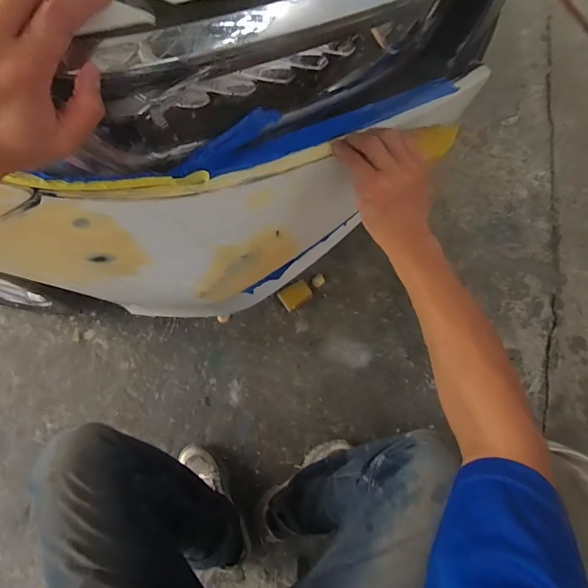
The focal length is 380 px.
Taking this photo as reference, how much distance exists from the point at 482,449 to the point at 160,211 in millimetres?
381

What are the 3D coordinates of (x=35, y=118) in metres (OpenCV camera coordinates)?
(-0.165, -0.112, 0.240)

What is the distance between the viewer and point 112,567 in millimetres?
483

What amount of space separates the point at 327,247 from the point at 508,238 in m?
0.62

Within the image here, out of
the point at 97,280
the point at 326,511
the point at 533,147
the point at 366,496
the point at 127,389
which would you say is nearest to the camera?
the point at 97,280

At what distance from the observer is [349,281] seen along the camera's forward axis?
3.280 ft

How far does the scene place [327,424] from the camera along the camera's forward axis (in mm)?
921

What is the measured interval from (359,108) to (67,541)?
2.160 ft

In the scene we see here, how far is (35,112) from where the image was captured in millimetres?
238

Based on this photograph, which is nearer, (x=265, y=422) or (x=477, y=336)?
(x=477, y=336)

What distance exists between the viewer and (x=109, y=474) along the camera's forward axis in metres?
0.52

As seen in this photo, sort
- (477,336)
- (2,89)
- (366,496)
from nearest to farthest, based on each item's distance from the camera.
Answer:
(2,89) < (477,336) < (366,496)

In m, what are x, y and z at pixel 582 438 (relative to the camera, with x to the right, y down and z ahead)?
(0.738, 0.369, 0.963)

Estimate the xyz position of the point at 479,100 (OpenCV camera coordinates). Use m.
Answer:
(0.558, -0.582, 1.133)

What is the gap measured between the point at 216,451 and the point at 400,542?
20.30 inches

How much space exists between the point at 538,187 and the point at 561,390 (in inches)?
22.39

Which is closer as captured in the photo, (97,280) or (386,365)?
(97,280)

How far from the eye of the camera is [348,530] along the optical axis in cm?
55.1

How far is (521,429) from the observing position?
0.32 meters

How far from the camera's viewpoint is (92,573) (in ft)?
1.56

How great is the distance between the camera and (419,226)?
1.335ft

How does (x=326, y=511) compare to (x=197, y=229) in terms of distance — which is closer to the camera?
(x=197, y=229)

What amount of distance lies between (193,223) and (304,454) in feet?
2.19
